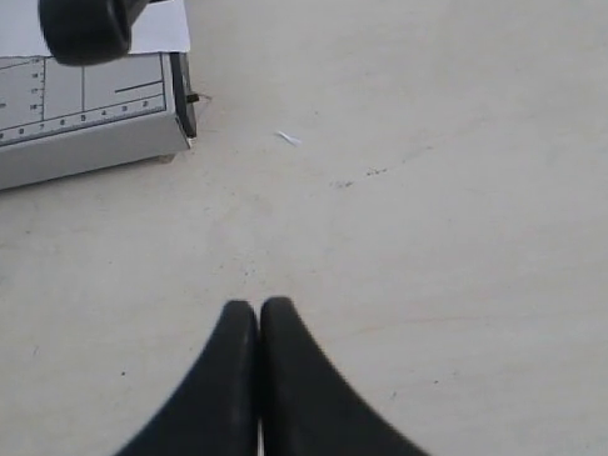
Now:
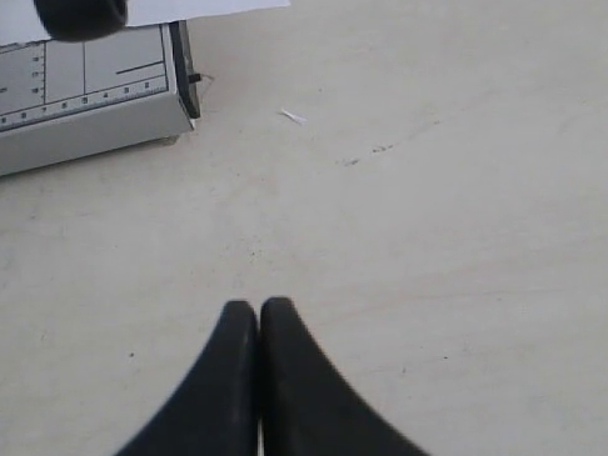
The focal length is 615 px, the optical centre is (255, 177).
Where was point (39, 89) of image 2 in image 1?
[37, 105]
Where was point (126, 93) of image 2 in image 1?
[125, 111]
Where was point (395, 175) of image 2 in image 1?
[389, 198]
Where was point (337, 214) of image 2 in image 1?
[330, 235]
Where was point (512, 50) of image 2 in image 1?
[504, 78]
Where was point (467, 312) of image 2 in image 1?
[457, 337]
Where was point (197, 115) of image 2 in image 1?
[193, 134]
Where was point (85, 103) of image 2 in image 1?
[83, 120]
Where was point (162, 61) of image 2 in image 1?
[160, 81]
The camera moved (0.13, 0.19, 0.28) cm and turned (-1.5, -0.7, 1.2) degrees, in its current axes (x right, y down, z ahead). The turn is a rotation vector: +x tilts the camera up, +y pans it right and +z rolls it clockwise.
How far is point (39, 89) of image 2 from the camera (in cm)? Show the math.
In image 1: (37, 105)
Lens distortion: small
Corrected for the turn = (37, 105) rotated by (1.5, 0.7, -1.2) degrees = (43, 93)
Disparity in x = 43 − 39 = 4 px, too small to triangulate
Depth ≈ 30.0 cm
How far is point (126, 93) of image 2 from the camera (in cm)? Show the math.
In image 1: (125, 111)
Lens distortion: small
Corrected for the turn = (125, 111) rotated by (1.5, 0.7, -1.2) degrees = (131, 98)
Disparity in x = 131 − 126 = 5 px, too small to triangulate
Depth ≈ 28.9 cm
